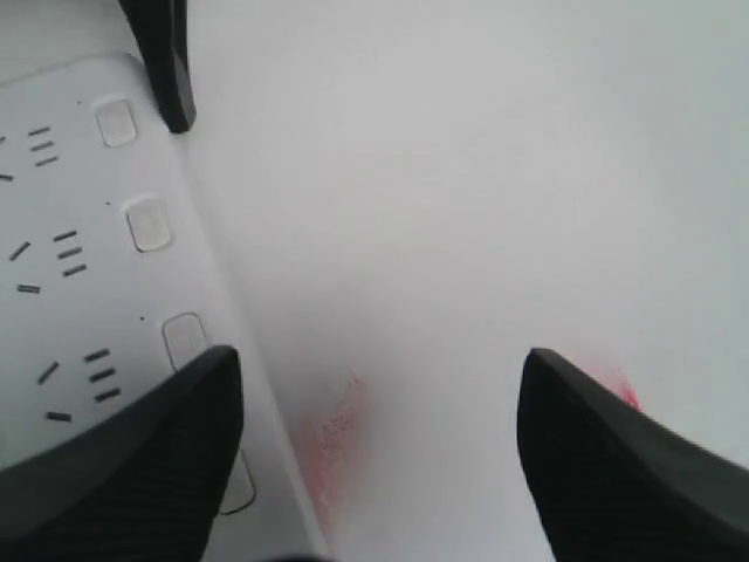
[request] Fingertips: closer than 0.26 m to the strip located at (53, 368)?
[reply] Yes
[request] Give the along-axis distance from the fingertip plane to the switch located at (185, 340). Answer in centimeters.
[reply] About 5.7 cm
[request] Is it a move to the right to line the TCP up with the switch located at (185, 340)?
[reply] No
